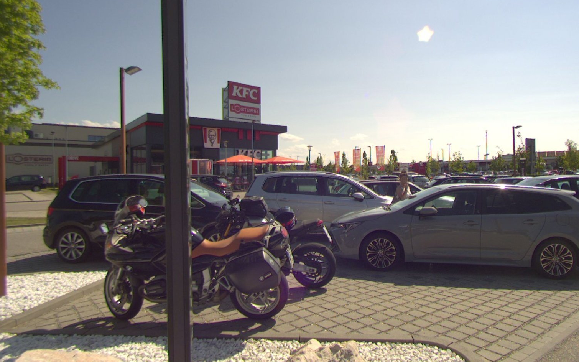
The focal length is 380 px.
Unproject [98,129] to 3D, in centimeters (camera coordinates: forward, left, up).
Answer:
(6696, 3234, 848)

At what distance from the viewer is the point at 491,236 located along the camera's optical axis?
579 centimetres

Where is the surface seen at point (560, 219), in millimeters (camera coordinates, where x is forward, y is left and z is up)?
(5685, -4231, -582)

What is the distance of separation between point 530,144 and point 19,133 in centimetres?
5629

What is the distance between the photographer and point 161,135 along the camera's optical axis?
35.8m

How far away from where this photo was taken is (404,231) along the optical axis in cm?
607

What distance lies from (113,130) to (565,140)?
78654 mm

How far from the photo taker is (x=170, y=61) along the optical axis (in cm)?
234

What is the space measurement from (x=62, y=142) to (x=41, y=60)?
66.3 metres

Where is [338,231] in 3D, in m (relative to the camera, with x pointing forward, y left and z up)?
(6.53, -0.85, -0.83)

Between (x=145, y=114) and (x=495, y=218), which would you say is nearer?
(x=495, y=218)

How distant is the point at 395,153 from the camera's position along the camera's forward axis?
7223 centimetres

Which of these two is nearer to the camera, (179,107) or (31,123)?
(179,107)

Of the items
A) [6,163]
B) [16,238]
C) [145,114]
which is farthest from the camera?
[145,114]

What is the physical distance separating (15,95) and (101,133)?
2794 inches

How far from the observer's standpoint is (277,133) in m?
43.2

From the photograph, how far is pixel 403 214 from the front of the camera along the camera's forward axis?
617 centimetres

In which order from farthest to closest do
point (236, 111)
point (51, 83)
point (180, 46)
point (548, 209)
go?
point (236, 111) > point (548, 209) > point (51, 83) > point (180, 46)

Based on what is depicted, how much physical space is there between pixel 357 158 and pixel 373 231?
64.6m

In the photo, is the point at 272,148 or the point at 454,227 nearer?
the point at 454,227

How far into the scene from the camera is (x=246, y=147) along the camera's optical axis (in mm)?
40949

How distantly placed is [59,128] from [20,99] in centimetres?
7031

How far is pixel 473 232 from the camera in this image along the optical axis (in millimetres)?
5856
